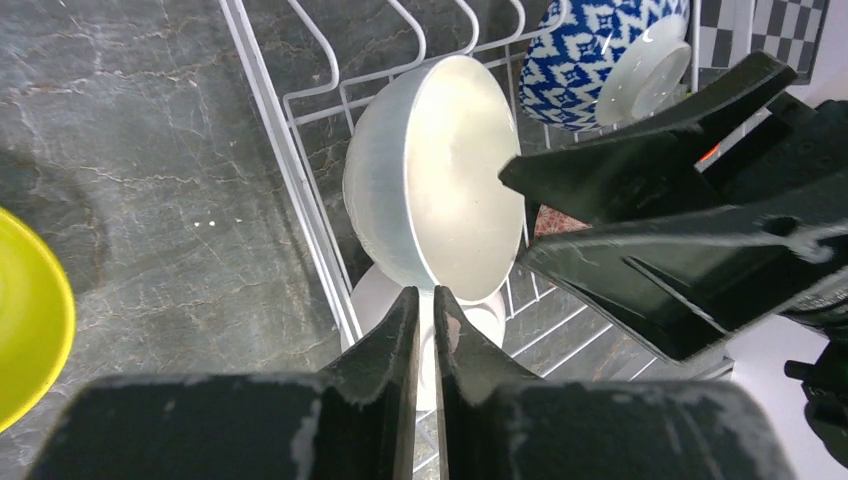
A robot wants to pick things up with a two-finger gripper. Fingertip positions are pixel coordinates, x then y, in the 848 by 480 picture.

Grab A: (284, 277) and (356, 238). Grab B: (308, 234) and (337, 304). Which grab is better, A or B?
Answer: A

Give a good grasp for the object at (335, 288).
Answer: [[291, 271], [348, 247]]

